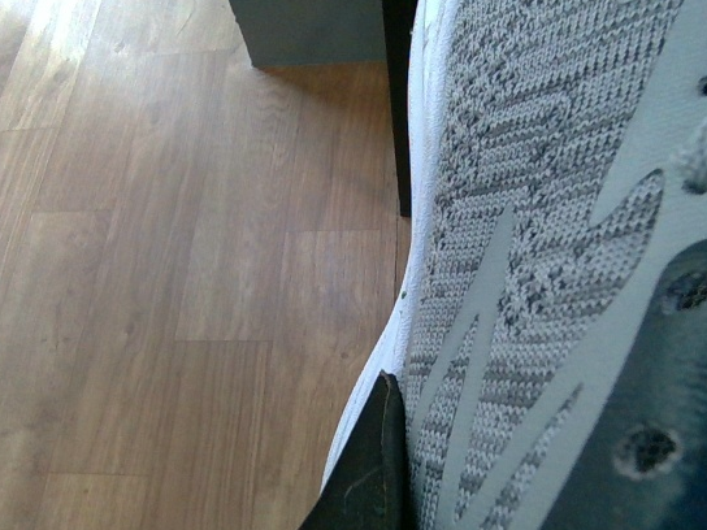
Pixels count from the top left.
From the camera, how far is the point at (274, 315)? No need to be exact. 24 inches
How far away does the point at (321, 225) sit from the point where this was shot? No need to be exact. 25 inches
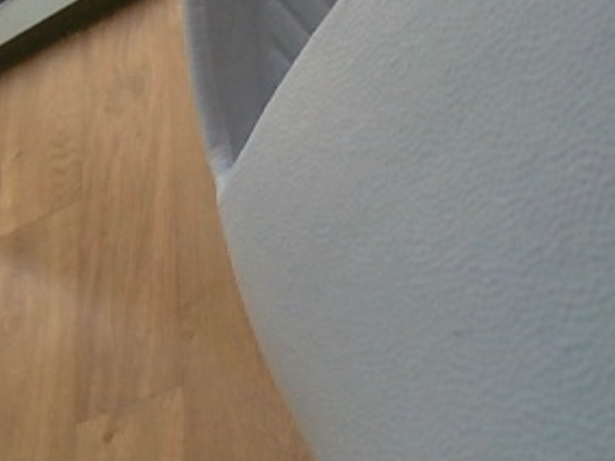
From the camera, how far is the point at (53, 299)? No need to be exact. 34 inches
How far away does the point at (408, 55) sit from the point where this was shot? No need to be exact. 3 inches
